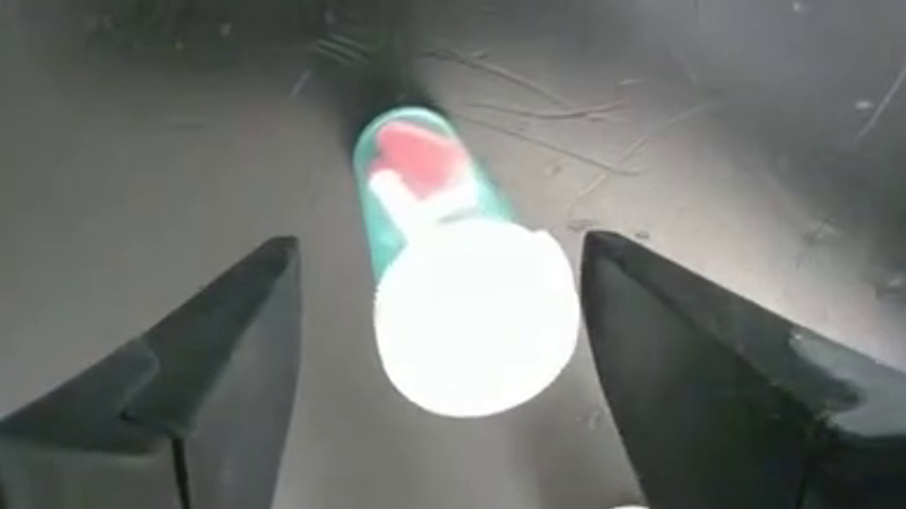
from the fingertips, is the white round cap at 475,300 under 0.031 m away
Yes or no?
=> Yes.
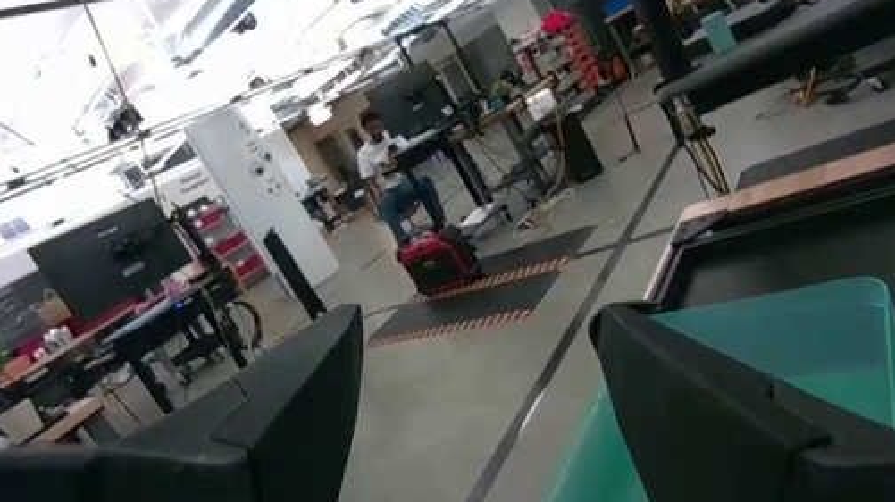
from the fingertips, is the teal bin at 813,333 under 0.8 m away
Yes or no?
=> Yes.
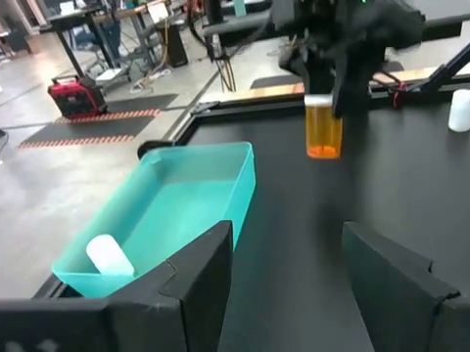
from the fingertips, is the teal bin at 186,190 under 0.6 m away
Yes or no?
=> Yes.
